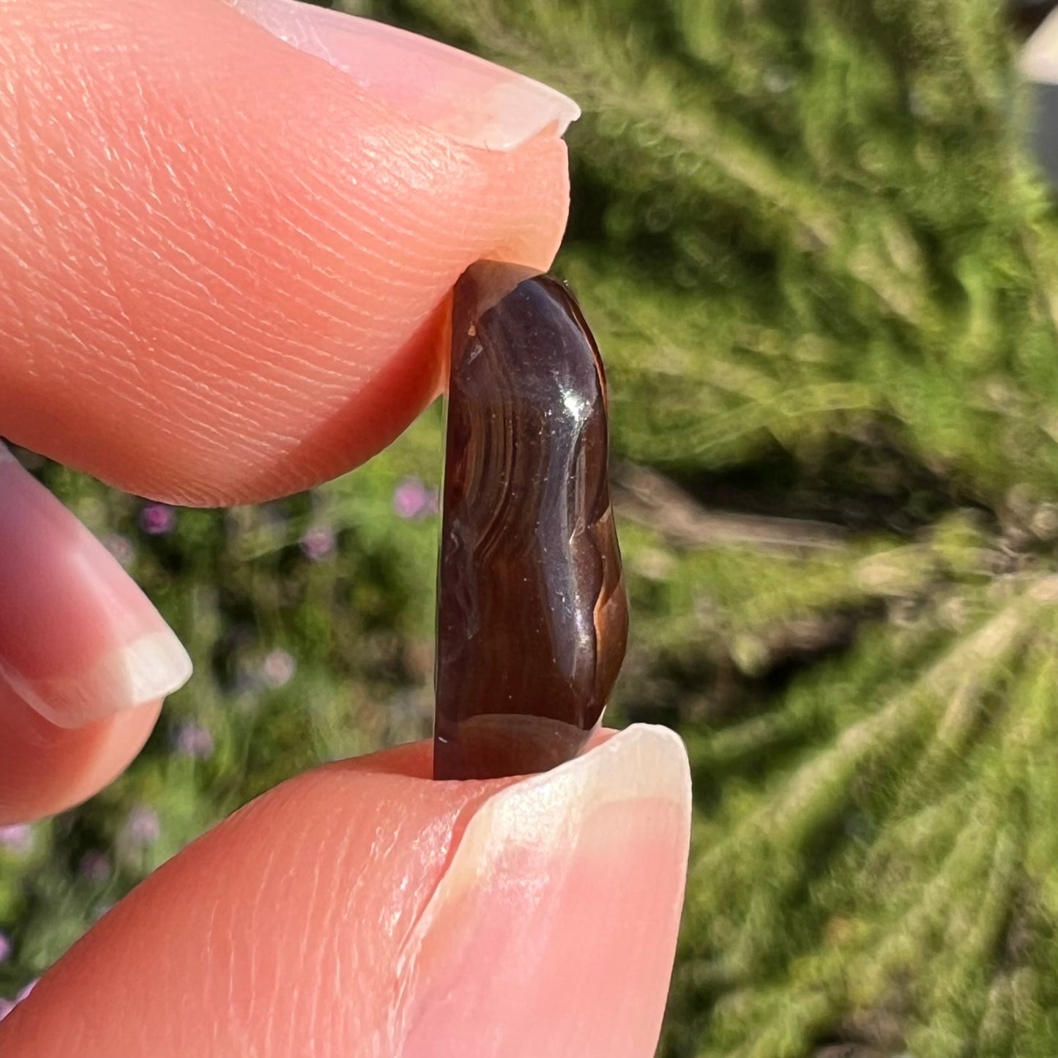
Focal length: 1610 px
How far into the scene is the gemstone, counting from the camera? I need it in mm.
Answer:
Approx. 56 millimeters.
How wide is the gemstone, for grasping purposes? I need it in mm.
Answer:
Approx. 6 millimeters.
